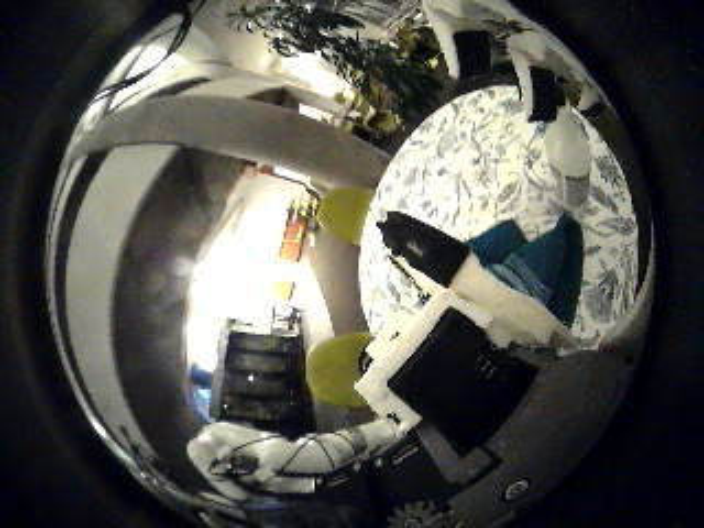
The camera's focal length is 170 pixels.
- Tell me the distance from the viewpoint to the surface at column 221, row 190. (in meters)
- 2.231 meters
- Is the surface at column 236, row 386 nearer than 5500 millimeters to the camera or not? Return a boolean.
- true
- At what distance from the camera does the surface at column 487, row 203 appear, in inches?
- 11.8 inches
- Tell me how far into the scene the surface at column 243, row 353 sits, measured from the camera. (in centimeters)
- 294.8 centimeters
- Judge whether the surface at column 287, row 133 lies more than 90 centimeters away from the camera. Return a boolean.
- true
